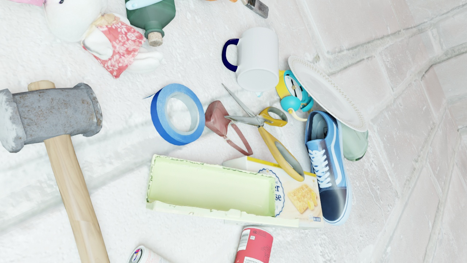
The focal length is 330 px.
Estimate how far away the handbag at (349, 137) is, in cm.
86.1
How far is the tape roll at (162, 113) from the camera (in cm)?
50.8
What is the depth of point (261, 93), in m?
0.717
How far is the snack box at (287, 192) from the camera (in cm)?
58.6
